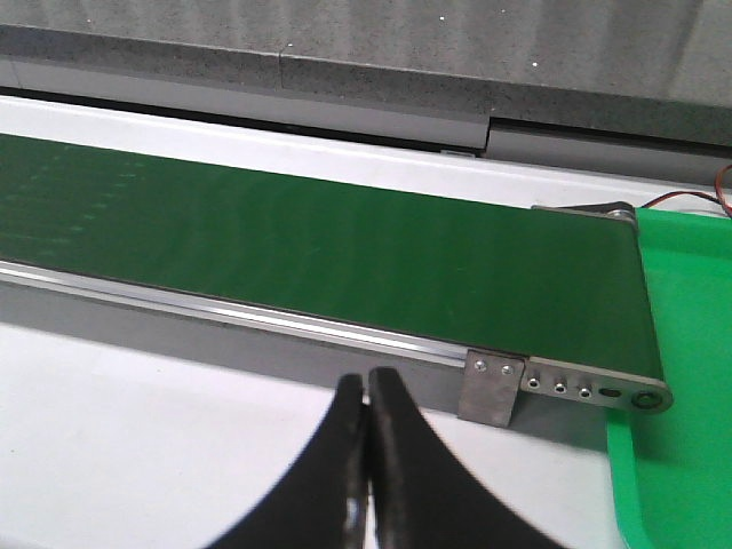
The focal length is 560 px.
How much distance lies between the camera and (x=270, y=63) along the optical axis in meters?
0.585

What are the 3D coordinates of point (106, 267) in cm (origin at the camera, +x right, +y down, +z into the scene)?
(-17.0, 0.4, 37.6)

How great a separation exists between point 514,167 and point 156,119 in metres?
0.419

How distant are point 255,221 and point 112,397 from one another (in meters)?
0.154

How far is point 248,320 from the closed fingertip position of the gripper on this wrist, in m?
0.250

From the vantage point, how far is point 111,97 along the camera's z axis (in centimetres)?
66.4

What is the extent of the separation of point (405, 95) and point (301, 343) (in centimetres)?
29.5

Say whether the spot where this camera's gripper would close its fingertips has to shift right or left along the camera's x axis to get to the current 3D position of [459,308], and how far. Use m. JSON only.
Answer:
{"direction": "right", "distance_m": 0.058}

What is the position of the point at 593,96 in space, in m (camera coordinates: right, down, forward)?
(0.217, -0.155, 0.534)

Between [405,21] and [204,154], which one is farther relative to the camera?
[405,21]

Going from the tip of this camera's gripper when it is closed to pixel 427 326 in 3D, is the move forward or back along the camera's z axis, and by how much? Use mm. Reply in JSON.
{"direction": "forward", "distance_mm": 225}

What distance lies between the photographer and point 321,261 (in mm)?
384

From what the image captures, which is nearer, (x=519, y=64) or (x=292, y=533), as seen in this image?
(x=292, y=533)

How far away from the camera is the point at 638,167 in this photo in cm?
58.7

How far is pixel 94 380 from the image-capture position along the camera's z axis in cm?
39.2

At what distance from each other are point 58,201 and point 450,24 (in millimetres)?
462

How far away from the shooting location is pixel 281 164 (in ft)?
1.990

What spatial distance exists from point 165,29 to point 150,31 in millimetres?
16

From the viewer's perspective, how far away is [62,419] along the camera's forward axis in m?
0.369

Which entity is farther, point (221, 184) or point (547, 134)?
point (547, 134)

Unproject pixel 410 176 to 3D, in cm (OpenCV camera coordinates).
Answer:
(5.0, -8.9, 59.1)

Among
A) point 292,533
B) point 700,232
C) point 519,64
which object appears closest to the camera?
point 292,533

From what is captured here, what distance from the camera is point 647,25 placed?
66.7 cm

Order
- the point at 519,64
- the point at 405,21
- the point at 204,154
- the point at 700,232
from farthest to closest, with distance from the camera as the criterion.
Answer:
1. the point at 405,21
2. the point at 204,154
3. the point at 519,64
4. the point at 700,232

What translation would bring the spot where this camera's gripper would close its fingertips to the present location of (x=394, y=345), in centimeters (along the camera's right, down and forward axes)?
(1.6, 2.0, 22.5)

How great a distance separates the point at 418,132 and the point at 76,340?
0.390 m

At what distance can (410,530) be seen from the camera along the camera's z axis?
63 mm
